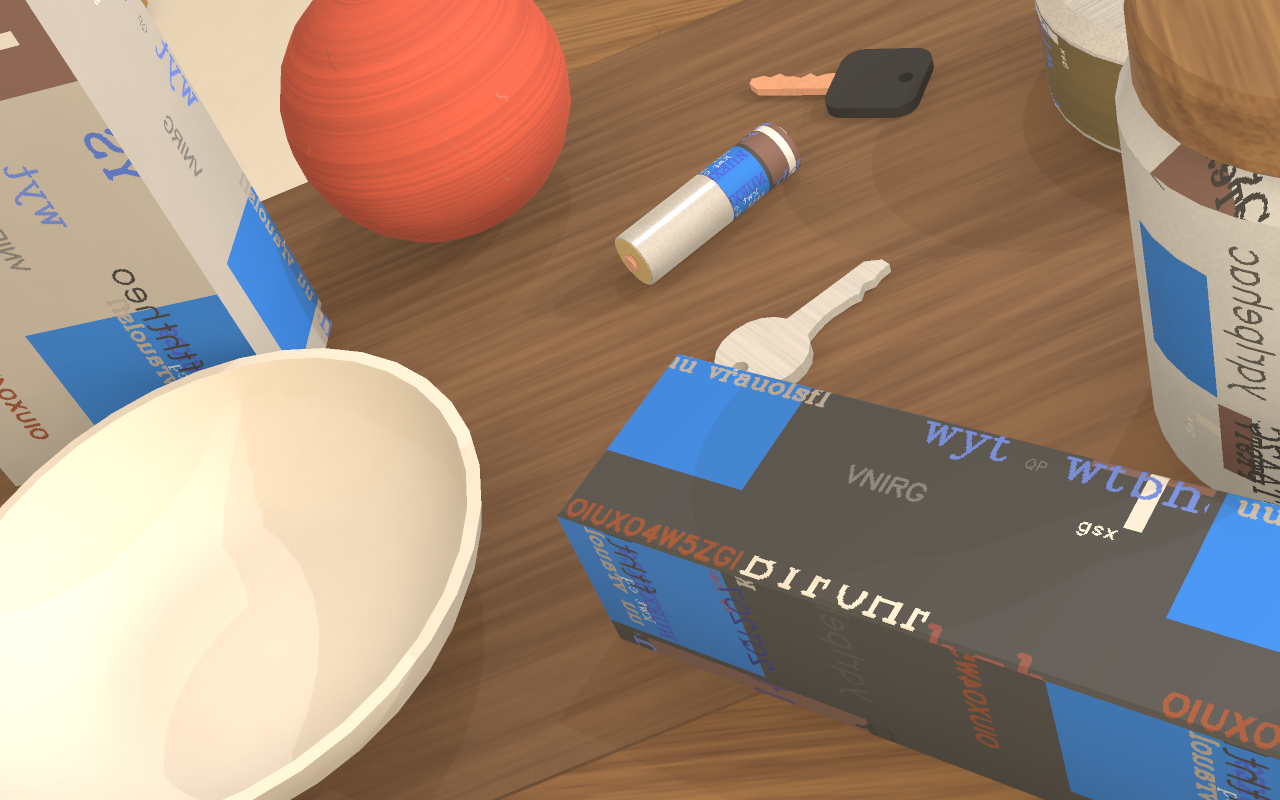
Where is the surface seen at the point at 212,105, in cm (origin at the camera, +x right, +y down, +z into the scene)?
(-62.4, -43.0, 243.7)

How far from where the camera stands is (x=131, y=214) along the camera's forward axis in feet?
1.183

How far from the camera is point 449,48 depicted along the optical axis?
39.2cm

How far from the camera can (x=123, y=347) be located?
390 mm

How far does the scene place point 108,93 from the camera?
0.346 meters

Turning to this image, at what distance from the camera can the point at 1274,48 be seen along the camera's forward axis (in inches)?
9.74

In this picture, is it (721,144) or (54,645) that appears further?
(721,144)

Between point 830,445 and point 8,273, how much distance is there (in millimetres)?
195

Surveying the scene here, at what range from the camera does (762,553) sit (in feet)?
0.937

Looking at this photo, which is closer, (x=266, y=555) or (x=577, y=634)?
(x=577, y=634)

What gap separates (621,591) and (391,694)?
0.154ft

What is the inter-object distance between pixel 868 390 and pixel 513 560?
0.279ft

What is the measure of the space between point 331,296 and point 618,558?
16.8 cm

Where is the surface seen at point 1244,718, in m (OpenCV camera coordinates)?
(0.086, 0.045, 0.238)

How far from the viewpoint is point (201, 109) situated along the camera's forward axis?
385 millimetres

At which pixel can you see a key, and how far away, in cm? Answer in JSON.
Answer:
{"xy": [795, 333], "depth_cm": 37.5}

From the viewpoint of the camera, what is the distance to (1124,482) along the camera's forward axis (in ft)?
0.896

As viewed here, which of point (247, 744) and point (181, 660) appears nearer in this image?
point (247, 744)
